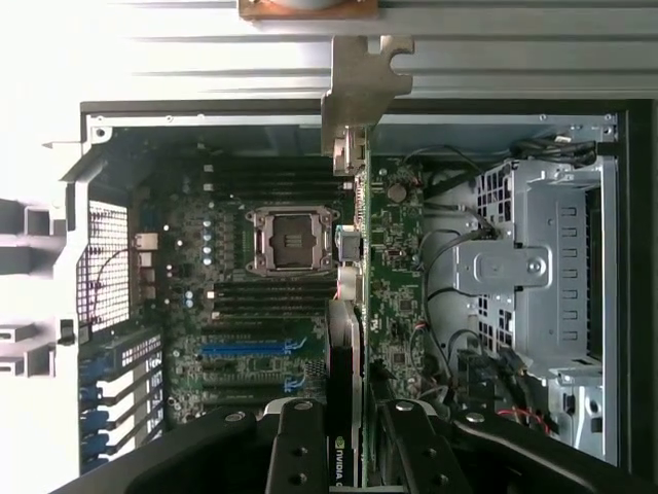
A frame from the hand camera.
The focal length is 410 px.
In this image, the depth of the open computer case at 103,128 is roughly 293 mm.
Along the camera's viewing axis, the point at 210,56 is 458 mm out.
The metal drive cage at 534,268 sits 367 mm from the camera.
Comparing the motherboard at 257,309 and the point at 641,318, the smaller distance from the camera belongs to the point at 641,318.
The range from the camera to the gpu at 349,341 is 138 mm.
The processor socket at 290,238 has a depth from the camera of 440 mm.
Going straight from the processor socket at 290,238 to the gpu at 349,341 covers 310 mm.
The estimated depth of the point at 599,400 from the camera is 325 mm.
